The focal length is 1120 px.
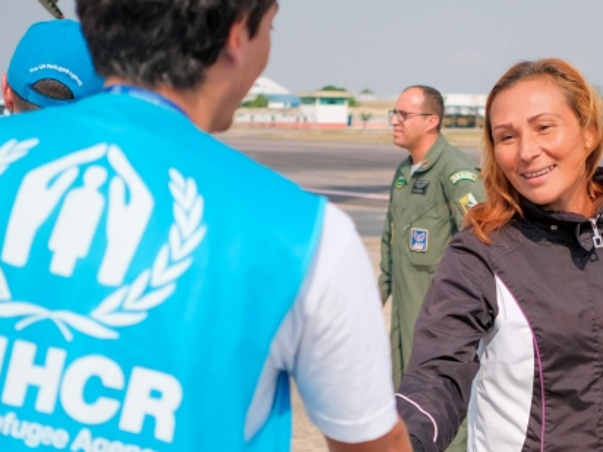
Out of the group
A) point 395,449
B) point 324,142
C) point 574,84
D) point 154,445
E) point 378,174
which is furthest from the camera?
point 324,142

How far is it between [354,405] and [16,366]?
0.41m

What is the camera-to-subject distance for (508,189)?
2.72 m

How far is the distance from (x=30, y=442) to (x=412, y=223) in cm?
460

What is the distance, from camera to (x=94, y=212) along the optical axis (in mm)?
1295

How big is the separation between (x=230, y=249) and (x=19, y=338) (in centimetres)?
26

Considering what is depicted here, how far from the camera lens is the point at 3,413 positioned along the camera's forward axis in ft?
4.27

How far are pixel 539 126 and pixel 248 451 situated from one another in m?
1.57

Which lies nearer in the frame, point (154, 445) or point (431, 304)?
point (154, 445)

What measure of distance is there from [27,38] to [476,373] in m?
1.40

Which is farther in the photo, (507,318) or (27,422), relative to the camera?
(507,318)

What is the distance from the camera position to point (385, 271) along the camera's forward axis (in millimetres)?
6389

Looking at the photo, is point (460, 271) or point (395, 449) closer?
point (395, 449)

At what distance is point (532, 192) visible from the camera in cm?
263

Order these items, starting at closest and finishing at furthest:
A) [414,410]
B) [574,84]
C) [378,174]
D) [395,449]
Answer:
1. [395,449]
2. [414,410]
3. [574,84]
4. [378,174]

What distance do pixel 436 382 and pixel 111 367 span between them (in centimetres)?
121

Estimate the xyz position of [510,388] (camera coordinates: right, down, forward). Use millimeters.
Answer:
(481, 375, 2541)

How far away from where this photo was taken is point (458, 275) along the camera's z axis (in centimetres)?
256

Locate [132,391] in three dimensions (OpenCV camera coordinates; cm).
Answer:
(-19, 19, 128)

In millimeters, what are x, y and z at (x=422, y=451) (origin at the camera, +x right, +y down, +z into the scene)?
(237, 444, 2177)

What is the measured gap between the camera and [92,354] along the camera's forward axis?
1.29 metres

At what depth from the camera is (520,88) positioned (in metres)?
2.75

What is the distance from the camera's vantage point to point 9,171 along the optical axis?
1334 mm
